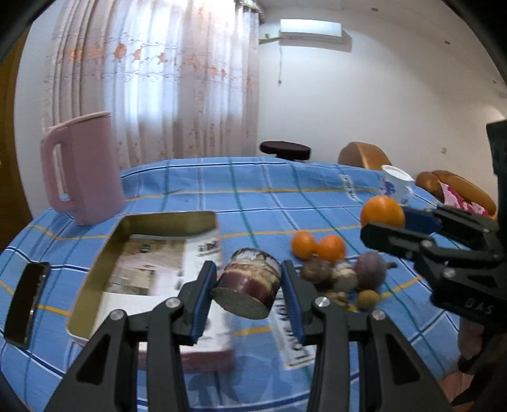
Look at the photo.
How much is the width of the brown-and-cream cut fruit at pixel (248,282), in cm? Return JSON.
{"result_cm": 3.1}
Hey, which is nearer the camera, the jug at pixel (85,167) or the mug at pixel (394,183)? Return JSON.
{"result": "jug"}
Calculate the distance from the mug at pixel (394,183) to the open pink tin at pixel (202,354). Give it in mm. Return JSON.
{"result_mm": 544}
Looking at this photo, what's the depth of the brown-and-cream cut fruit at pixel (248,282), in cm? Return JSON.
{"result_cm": 9.3}
